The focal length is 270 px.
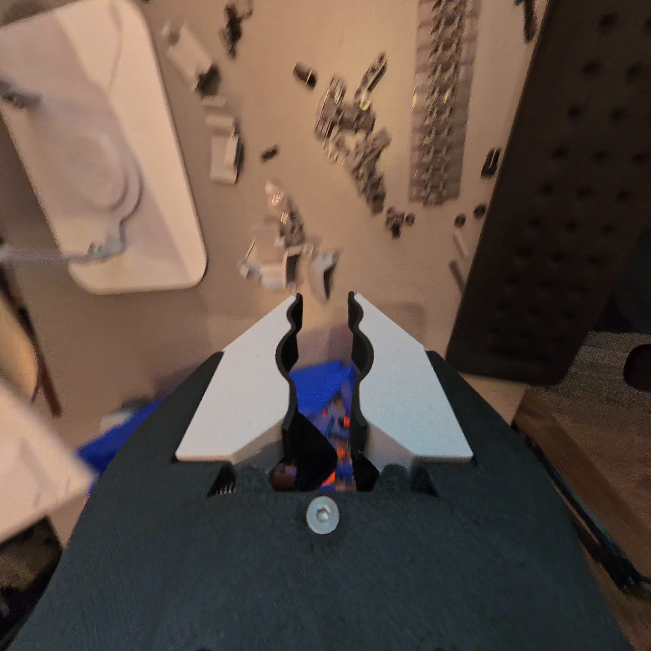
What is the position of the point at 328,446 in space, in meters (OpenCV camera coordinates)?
(0.001, 0.062, 0.141)

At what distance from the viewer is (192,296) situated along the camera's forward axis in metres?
0.29

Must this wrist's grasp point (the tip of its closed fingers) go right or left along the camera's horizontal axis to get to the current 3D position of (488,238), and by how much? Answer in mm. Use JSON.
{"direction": "right", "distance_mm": 128}

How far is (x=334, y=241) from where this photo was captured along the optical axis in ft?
0.81

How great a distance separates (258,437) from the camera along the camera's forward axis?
66 millimetres

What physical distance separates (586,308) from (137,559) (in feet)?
0.95

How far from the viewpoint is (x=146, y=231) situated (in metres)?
0.27

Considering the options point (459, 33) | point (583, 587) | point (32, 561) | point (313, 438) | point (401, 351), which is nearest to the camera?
point (583, 587)

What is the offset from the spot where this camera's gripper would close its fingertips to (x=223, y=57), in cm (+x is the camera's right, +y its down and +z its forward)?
(-7.9, -19.2, 6.0)

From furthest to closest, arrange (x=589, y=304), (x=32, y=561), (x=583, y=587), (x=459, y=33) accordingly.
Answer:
(x=32, y=561), (x=589, y=304), (x=459, y=33), (x=583, y=587)

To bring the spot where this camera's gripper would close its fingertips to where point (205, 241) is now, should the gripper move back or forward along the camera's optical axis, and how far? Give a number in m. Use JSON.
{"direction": "forward", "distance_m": 0.117}

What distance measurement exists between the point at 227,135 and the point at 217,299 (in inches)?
5.85

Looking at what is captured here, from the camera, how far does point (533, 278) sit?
210 mm

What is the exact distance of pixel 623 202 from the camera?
0.18 m

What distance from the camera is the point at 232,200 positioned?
0.819 feet

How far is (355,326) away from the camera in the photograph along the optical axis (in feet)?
0.35

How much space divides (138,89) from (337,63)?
16.7 cm

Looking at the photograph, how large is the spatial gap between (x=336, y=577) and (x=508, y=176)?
9.82 inches

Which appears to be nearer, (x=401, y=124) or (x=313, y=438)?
(x=313, y=438)

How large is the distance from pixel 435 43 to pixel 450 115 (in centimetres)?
4.4

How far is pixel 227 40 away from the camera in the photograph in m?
0.20

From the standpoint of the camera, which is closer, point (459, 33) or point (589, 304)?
point (459, 33)

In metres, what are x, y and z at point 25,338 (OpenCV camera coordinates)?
(-0.160, 0.007, 0.146)

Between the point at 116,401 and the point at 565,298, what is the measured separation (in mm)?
514

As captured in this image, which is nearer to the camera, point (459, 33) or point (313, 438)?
point (313, 438)

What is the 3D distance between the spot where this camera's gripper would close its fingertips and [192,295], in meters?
0.20

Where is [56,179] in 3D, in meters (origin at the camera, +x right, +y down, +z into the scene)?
(-0.262, -0.142, 0.266)
